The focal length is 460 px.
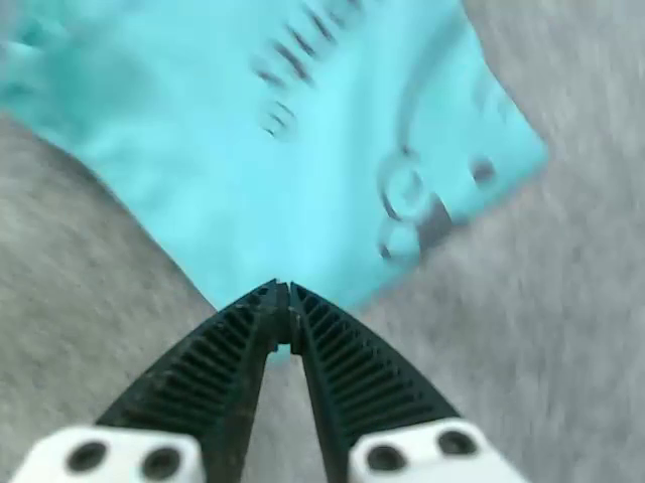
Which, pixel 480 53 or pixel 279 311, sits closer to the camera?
pixel 279 311

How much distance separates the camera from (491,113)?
0.191 m

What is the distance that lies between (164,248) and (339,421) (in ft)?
0.459

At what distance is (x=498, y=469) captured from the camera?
72mm

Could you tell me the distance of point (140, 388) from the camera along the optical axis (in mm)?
91

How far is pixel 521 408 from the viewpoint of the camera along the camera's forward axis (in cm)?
23.0

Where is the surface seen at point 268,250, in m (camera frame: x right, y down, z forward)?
(-0.022, 0.006, 0.205)

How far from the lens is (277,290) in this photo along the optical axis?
5.28 inches

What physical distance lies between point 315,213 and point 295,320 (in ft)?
0.273

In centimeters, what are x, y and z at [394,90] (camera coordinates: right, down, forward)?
(3.1, -5.9, 18.5)

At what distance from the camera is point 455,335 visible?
218mm

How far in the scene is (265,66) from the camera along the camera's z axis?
0.181 meters

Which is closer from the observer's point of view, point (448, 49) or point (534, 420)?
point (448, 49)

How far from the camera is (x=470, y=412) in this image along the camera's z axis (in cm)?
23.0

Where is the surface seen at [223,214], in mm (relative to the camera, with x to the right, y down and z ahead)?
(-41, -9, 200)

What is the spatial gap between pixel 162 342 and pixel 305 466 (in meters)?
0.099

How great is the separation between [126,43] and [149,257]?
0.088 m

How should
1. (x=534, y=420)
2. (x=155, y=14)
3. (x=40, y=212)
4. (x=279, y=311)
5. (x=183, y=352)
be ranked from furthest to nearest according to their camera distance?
(x=534, y=420), (x=40, y=212), (x=155, y=14), (x=279, y=311), (x=183, y=352)

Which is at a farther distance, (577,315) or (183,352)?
(577,315)

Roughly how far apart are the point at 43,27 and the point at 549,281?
9.38 inches

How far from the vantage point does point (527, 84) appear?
0.620 feet

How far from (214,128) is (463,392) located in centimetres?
17.1

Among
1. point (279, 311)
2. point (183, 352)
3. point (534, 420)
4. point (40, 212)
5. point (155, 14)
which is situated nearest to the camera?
point (183, 352)
